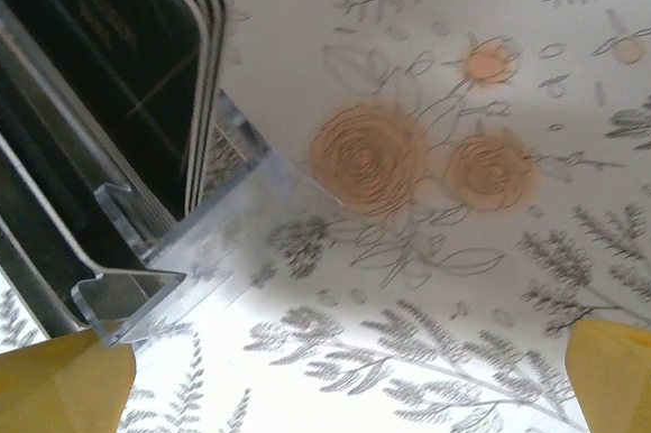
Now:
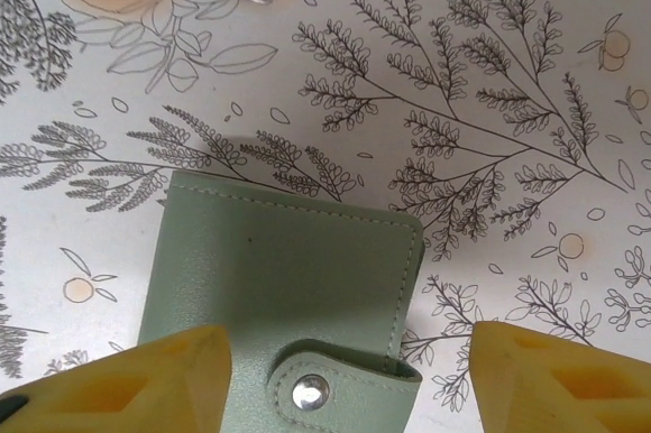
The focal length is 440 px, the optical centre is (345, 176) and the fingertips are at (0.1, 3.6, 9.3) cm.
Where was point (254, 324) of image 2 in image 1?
out of view
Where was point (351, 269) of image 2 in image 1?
out of view
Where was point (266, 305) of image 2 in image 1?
out of view
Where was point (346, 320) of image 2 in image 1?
out of view
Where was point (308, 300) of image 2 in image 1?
out of view
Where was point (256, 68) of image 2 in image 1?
[482, 272]
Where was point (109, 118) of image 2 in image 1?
[347, 307]
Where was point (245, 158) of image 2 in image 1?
[467, 357]
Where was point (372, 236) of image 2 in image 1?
out of view
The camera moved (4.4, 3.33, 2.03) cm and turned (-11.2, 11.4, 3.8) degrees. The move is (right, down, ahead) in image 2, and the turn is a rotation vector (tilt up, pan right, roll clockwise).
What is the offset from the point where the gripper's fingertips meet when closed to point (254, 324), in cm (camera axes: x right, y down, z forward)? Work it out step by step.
Same point in image 1: out of view, so can't triangulate
Estimated depth ~ 11.4 cm
Right of the camera = (x - centre x) * depth / focal length = (254 - 345) * 11.4 / 440 = -2.4 cm
Down from the camera = (y - centre y) * depth / focal length = (324 - 176) * 11.4 / 440 = 3.8 cm
Offset = (right, down, depth) - fingertips = (-2.4, 3.8, 11.4) - (0.1, 3.6, 9.3) = (-2.5, 0.2, 2.1) cm
Is that point where the fingertips would close? no
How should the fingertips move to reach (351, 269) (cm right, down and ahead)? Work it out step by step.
Same point in image 1: out of view, so can't triangulate
Estimated depth ~ 11.5 cm
Right of the camera = (x - centre x) * depth / focal length = (351 - 345) * 11.5 / 440 = 0.2 cm
Down from the camera = (y - centre y) * depth / focal length = (269 - 176) * 11.5 / 440 = 2.4 cm
Offset = (right, down, depth) - fingertips = (0.2, 2.4, 11.5) - (0.1, 3.6, 9.3) = (0.1, -1.2, 2.2) cm
Is that point where the fingertips would close? no
